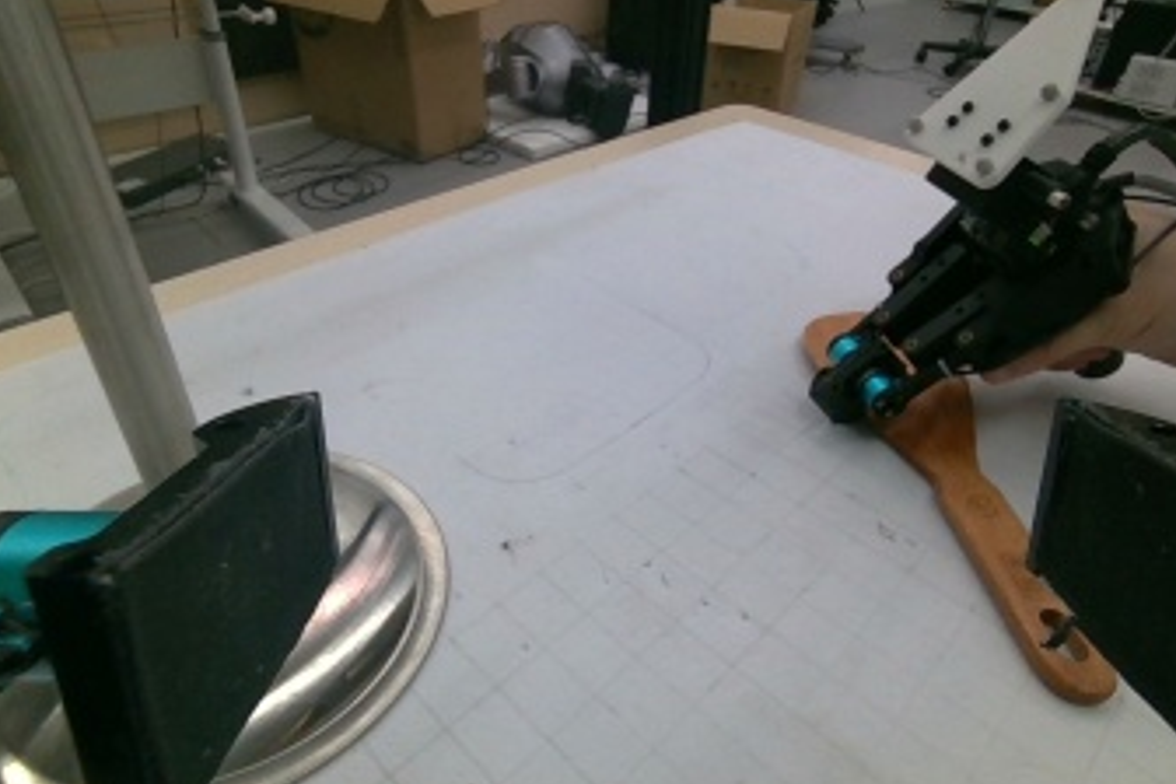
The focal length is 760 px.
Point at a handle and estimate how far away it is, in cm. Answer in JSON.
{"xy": [1062, 656], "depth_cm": 24.3}
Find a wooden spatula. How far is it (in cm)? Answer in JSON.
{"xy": [932, 432], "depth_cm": 33.7}
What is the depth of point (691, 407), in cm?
35.2
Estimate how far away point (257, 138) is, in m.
2.284
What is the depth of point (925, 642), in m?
0.254
